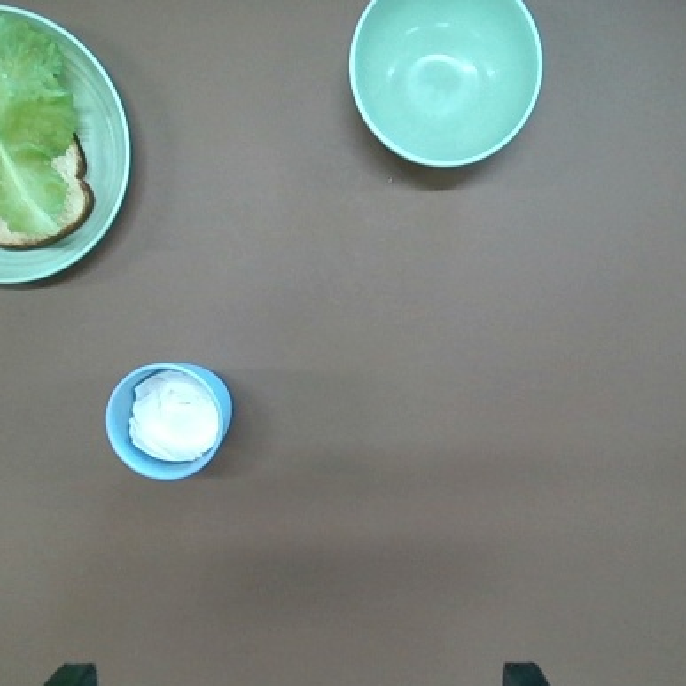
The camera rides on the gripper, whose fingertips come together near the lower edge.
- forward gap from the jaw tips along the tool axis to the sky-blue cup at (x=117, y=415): 31.5 cm
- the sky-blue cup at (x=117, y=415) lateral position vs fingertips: Left by 14.8 cm
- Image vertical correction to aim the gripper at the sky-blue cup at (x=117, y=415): Up
